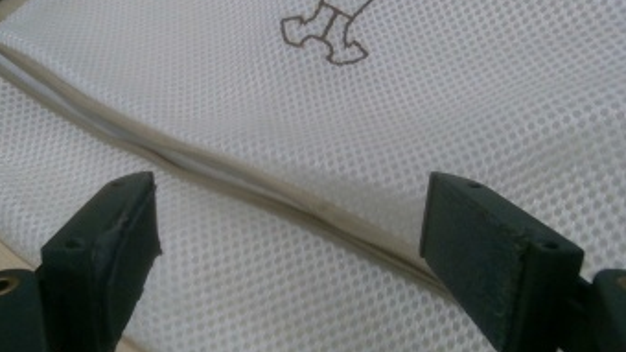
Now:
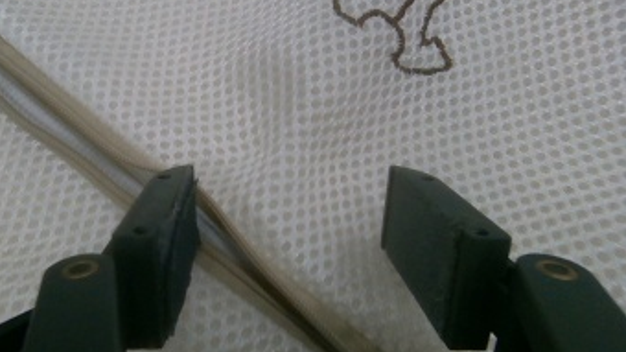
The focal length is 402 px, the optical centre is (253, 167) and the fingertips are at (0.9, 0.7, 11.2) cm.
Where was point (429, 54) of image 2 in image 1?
[352, 51]
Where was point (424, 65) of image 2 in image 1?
[350, 58]
